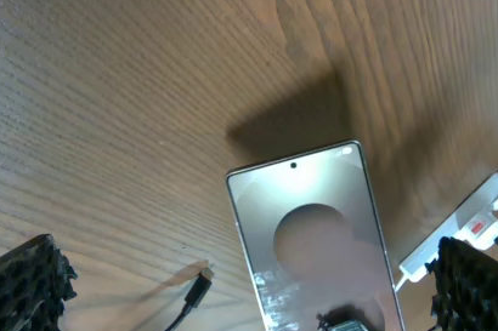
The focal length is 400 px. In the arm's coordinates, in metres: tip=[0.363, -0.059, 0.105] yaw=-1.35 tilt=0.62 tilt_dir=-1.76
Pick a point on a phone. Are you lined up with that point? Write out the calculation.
Phone: at (307, 218)
Where the gripper would land, going straight down: (111, 54)
Offset right in the image ≈ 0.066 m
Offset up in the image ≈ -0.092 m
Image right, in the arm's axes = (cos(yaw), sin(yaw)) = (cos(-1.35), sin(-1.35)) = (0.219, -0.976)
Image up, in the arm's axes = (-sin(yaw), cos(yaw)) = (0.976, 0.219)
Move = offset right × image right + offset up × image up = 0.066 × (0.219, -0.976) + (-0.092) × (0.976, 0.219) = (-0.075, -0.085) m
Target = tip + move = (0.363, -0.059) + (-0.075, -0.085) = (0.288, -0.144) m
Length of the move = √((-0.075)² + (-0.085)²) = 0.113 m
Lined up (within 0.02 m)? 0.113 ≥ 0.02, so no
